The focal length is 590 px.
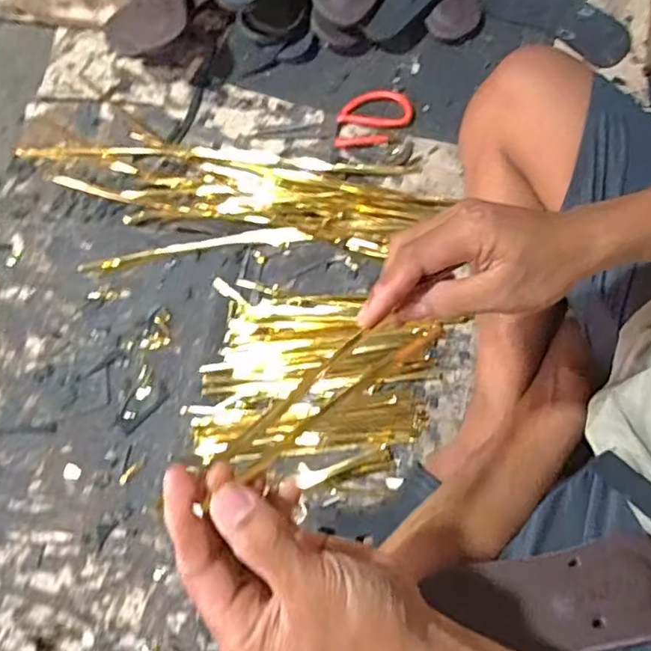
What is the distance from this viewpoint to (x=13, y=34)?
2.909ft

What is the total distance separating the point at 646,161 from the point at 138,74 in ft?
2.15

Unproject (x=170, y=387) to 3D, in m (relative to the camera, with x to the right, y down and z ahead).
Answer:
(-0.176, 0.071, 0.743)

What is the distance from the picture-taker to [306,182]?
741 mm

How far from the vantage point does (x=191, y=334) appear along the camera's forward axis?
75.0 cm

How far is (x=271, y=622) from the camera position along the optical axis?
0.945 ft

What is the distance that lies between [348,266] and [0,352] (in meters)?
0.44

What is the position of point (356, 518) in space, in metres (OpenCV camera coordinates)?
(0.034, 0.184, 0.584)

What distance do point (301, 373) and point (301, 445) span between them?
0.08m

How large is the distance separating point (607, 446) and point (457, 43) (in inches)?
21.00

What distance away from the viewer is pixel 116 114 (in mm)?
816

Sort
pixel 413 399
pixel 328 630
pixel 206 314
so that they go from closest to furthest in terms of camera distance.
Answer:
1. pixel 328 630
2. pixel 413 399
3. pixel 206 314

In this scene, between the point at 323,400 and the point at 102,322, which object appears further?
the point at 102,322

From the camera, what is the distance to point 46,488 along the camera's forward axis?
761mm

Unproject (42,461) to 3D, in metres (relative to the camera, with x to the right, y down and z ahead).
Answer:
(-0.323, 0.155, 0.767)

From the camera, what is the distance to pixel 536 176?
495 mm

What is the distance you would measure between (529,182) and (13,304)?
649 millimetres

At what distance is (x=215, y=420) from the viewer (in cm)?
71.6

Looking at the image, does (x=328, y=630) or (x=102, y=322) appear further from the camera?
(x=102, y=322)

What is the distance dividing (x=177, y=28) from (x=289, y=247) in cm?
28.3

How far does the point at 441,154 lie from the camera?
0.71m

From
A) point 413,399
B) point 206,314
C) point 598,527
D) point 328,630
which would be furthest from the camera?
point 206,314

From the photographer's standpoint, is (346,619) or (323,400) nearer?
(346,619)
